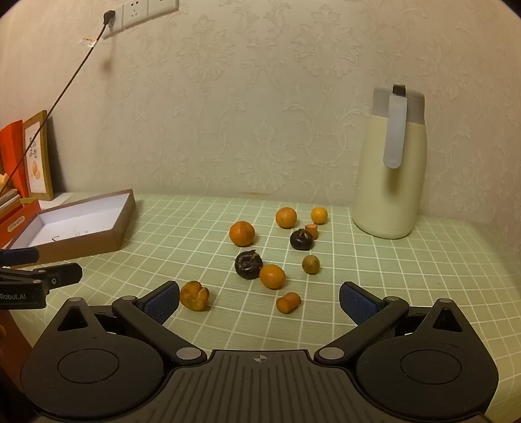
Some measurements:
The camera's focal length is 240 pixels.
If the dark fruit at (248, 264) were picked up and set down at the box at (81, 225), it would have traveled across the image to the left.
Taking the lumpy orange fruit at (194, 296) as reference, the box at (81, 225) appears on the left side in the photo.
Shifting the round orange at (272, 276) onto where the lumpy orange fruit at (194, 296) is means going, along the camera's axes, 9.1 cm to the left, 1.8 cm down and 3.4 cm back.
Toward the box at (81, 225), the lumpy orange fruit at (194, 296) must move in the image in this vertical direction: up.
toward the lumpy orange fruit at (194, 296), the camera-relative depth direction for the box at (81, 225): closer
